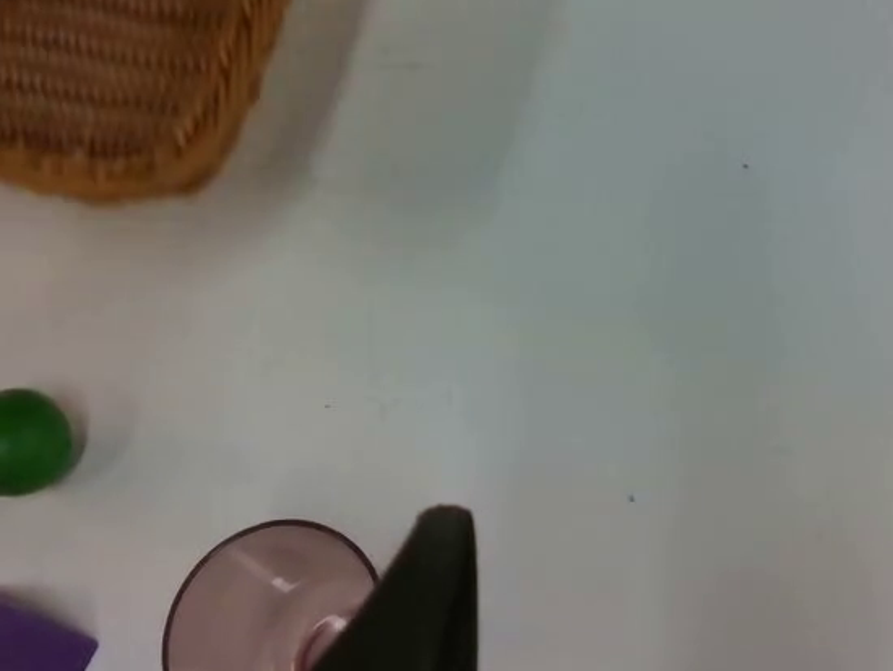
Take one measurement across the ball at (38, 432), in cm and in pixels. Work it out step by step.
Physical span: about 4.1 cm
Opposite edges: (38, 392), (38, 491)
Span in the image = 491 - 392 = 99 px
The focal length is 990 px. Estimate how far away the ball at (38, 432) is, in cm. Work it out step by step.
Depth = focal length * physical span / span in the image = 990 * 4.1 / 99 = 41.0 cm
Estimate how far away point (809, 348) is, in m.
0.43
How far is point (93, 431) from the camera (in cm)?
44.2
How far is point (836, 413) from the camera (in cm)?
41.2
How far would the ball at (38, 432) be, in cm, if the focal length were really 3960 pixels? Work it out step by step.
Depth = focal length * physical span / span in the image = 3960 * 4.1 / 99 = 164.0 cm
